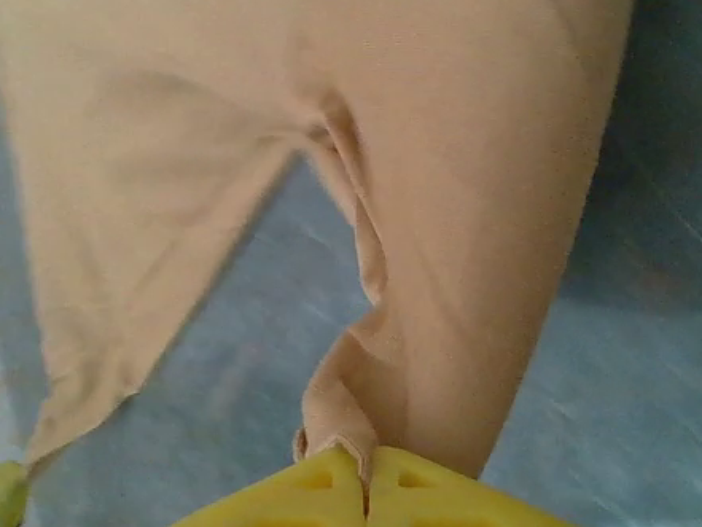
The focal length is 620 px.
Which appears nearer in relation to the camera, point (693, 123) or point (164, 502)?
point (693, 123)

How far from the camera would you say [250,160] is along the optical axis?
26.1cm

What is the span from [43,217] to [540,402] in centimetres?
43.3

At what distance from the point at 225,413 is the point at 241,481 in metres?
0.036

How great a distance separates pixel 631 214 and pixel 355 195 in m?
0.086

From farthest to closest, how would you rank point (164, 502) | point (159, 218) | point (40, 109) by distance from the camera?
point (40, 109) → point (164, 502) → point (159, 218)

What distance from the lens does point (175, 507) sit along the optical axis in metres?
0.393

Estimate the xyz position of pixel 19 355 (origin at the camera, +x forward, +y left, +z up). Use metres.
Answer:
(0.668, 0.350, -0.097)

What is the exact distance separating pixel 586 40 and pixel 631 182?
0.036 metres

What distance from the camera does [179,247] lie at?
327mm

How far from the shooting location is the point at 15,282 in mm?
634

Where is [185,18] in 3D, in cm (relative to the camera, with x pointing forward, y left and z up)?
(27.5, 7.4, 10.9)

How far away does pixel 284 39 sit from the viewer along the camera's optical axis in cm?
22.2

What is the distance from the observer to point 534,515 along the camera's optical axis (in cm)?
7.0

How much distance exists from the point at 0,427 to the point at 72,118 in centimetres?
52.9

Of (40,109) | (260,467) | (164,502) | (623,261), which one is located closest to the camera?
(623,261)

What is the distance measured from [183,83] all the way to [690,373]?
0.244 metres

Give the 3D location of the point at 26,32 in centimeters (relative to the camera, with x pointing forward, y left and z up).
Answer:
(45.0, 23.6, 16.8)

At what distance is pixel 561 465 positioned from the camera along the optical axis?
6.70 inches

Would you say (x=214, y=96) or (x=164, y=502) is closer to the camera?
(x=214, y=96)

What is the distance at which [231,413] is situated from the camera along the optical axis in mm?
314

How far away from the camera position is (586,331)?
0.516 ft
